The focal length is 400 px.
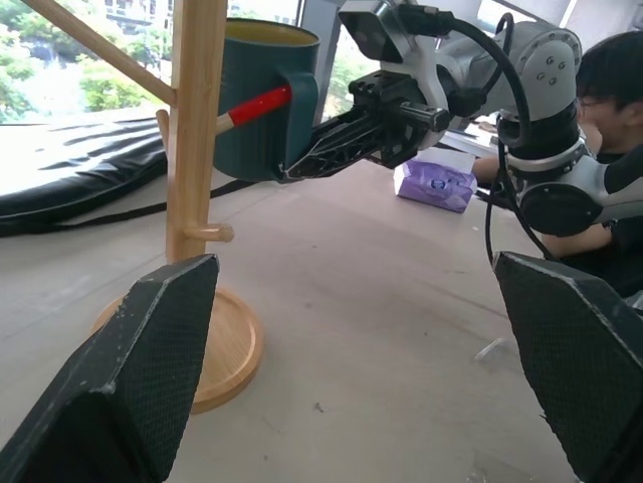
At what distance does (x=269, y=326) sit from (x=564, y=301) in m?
0.28

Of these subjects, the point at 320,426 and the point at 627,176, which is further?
the point at 627,176

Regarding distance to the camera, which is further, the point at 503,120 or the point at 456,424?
the point at 503,120

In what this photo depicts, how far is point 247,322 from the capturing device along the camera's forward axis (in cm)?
31.7

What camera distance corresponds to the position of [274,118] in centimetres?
24.4

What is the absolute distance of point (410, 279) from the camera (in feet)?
1.46

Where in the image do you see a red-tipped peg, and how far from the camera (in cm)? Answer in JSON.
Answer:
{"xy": [252, 106], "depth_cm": 22.7}

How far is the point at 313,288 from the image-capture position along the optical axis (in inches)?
15.49

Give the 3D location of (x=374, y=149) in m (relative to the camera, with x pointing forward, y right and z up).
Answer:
(0.268, 0.036, 0.063)

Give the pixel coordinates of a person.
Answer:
(615, 91)

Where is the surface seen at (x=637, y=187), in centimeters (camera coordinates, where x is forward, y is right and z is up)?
(31.7, 25.7, 4.5)

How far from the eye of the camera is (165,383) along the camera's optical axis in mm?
69

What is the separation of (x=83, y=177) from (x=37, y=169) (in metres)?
0.05

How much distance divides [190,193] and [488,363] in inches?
11.33

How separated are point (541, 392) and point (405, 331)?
0.29 meters

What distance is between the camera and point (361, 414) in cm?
27.4

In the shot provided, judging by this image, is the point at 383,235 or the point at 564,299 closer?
the point at 564,299

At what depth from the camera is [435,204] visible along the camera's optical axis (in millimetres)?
647

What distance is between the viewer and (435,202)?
0.64m
